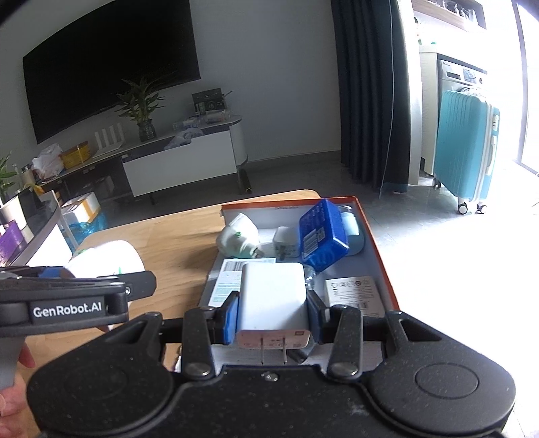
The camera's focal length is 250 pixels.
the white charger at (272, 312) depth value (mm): 117
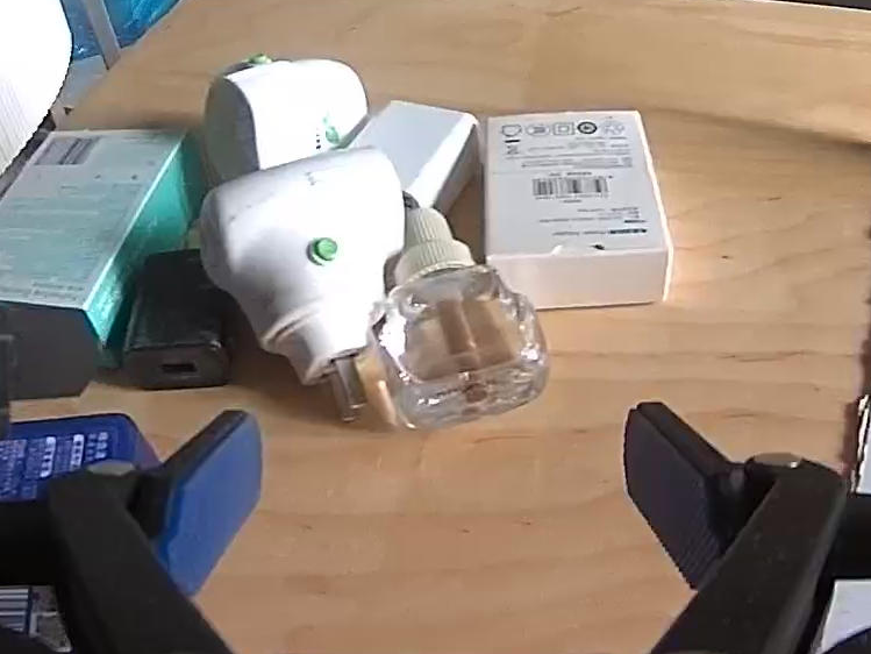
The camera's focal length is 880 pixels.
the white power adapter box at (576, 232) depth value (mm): 269
